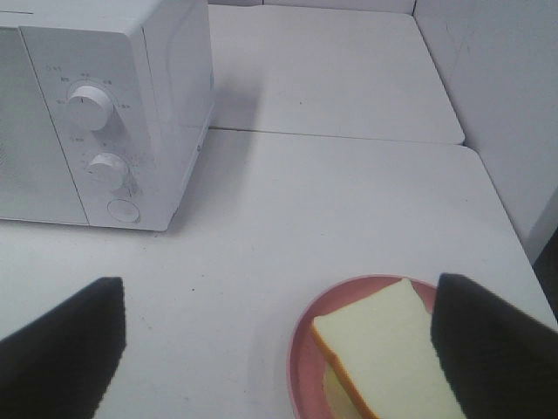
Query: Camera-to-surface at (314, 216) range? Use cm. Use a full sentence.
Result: The range from the camera to the surface at (314, 216) is 56.4 centimetres.
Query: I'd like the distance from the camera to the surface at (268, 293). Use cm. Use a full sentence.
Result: The distance between the lens and the surface at (268, 293) is 47.2 centimetres.
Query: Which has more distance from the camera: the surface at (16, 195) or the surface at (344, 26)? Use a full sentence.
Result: Of the surface at (344, 26) and the surface at (16, 195), the one with the larger depth is the surface at (344, 26).
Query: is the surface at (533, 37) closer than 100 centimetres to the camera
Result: yep
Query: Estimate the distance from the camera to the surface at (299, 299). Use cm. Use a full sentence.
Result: Along the camera's viewing axis, the surface at (299, 299) is 46.8 centimetres out.
